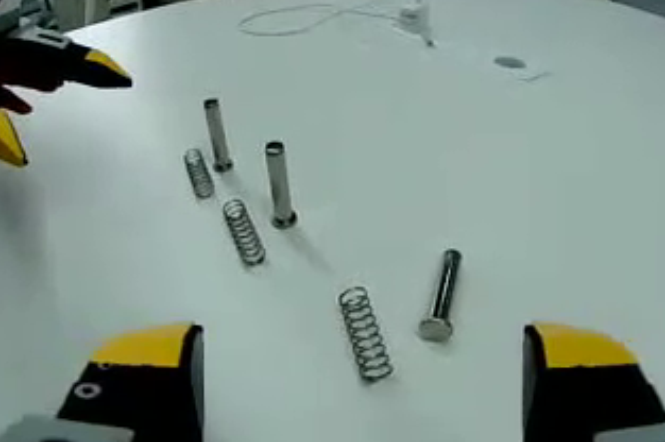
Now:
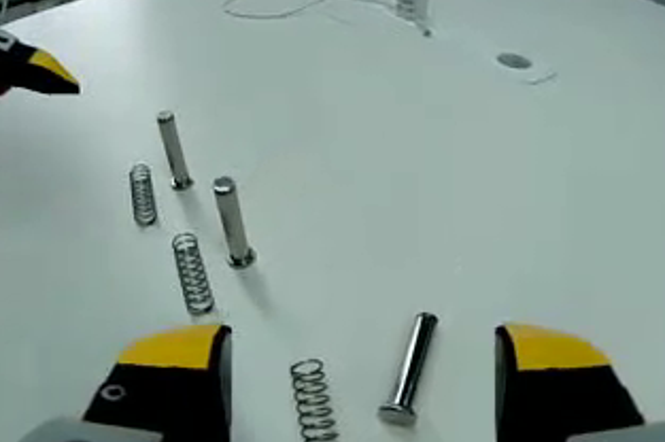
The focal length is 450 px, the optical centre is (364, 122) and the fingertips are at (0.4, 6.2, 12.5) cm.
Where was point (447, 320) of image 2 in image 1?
[468, 260]
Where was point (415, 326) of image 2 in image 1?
[444, 259]
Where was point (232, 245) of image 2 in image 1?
[278, 207]
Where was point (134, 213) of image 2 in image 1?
[193, 188]
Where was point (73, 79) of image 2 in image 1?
[126, 74]
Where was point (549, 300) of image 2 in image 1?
[559, 271]
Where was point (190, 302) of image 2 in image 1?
[243, 256]
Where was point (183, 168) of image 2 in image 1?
[225, 152]
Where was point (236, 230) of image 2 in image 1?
[282, 192]
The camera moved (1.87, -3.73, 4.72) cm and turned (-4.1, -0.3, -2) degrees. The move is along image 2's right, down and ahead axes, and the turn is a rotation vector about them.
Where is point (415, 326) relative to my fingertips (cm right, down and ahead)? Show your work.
Same point in image 1: (444, 259)
Lens distortion: too large to triangulate
Estimated depth ≈ 20.3 cm
Right of the camera ≈ 2.5 cm
Down from the camera ≈ 10.0 cm
From the fingertips = (right, down, depth) − fingertips = (2.5, 10.0, 20.3) − (0.4, 6.2, 12.5) = (2.1, 3.8, 7.8) cm
Between the fingers? no
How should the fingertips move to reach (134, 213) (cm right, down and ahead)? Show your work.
Same point in image 1: (193, 188)
Lens distortion: too large to triangulate
Estimated depth ≈ 27.0 cm
Right of the camera ≈ -15.5 cm
Down from the camera ≈ 6.1 cm
From the fingertips = (right, down, depth) − fingertips = (-15.5, 6.1, 27.0) − (0.4, 6.2, 12.5) = (-15.9, -0.1, 14.5) cm
Between the fingers? no
